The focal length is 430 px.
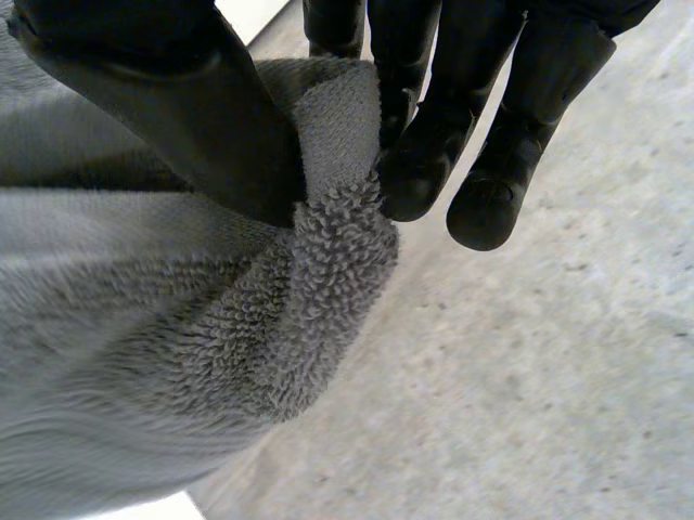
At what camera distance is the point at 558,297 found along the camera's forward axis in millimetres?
541

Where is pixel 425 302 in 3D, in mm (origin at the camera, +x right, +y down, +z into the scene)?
(113, 64, 590)

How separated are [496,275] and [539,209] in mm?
114

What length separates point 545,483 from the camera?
0.47 metres

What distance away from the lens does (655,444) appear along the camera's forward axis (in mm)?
459

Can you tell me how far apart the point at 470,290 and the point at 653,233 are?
0.24m

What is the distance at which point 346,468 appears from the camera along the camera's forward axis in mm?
543

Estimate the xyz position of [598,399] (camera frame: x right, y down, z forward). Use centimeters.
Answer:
(29.4, 16.5, 48.9)

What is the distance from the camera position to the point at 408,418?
543mm

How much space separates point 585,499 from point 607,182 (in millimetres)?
394

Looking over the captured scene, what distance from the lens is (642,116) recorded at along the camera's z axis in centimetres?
59.3

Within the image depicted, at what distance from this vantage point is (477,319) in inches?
22.10

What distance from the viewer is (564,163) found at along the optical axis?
1.975 ft

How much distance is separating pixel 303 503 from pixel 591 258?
19.12 inches

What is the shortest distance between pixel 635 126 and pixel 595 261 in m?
0.21

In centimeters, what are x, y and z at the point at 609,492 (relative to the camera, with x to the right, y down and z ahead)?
(28.7, 25.5, 45.6)

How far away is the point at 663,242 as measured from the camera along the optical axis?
527 mm

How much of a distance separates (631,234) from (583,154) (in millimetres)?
132
